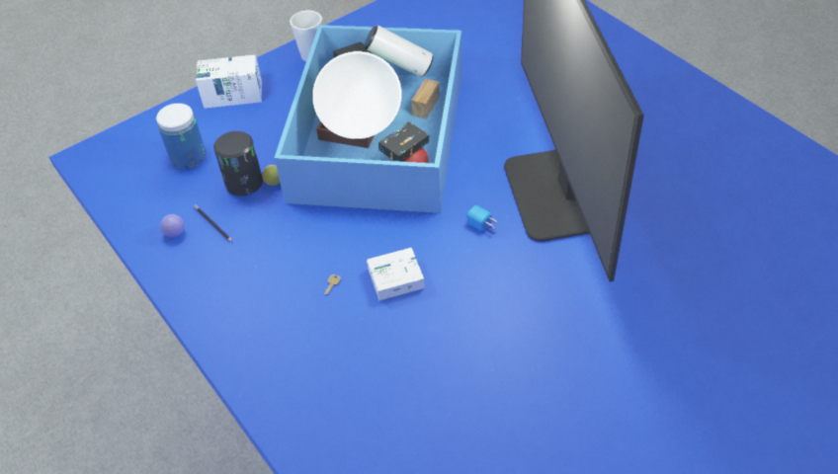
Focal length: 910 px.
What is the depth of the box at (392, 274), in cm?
155.5
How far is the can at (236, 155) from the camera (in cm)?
173.7
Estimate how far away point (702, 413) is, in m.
1.39
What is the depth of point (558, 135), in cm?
161.9
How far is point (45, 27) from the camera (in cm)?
372.0
